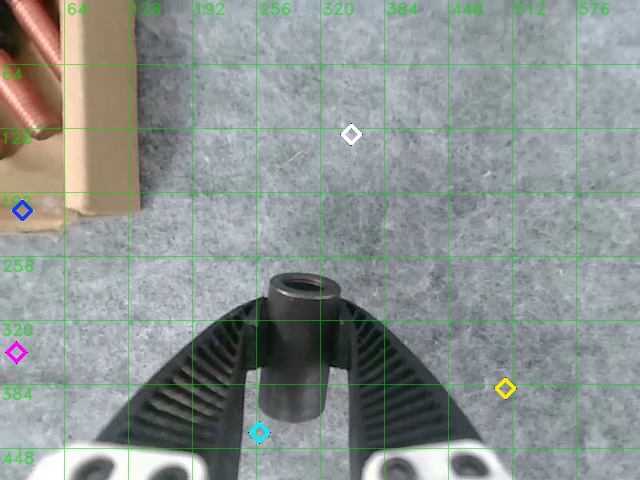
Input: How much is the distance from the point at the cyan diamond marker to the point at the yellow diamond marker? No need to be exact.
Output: 8 cm
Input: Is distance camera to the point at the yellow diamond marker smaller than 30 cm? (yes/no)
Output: yes
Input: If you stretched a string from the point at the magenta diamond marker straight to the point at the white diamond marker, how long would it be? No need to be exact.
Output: 13 cm
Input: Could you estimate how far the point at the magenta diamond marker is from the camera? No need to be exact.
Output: 15 cm
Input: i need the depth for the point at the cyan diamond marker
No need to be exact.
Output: 15 cm
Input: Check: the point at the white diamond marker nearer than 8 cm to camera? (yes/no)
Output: no
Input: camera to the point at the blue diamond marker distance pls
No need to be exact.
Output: 13 cm
